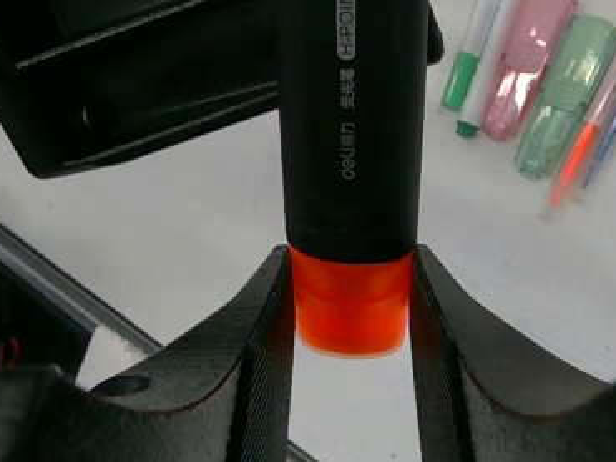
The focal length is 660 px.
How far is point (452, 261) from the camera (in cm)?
34.7
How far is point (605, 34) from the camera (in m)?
0.317
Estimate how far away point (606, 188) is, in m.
0.318
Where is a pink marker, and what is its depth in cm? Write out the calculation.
Pixel: (543, 10)
Edges: (504, 50), (544, 69)
Size in the image = √((544 - 504)² + (69 - 50)²) = 44 px
Actual size ≈ 2.3 cm
Depth = focal length × actual size / size in the image = 660 × 2.3 / 44 = 34.5 cm
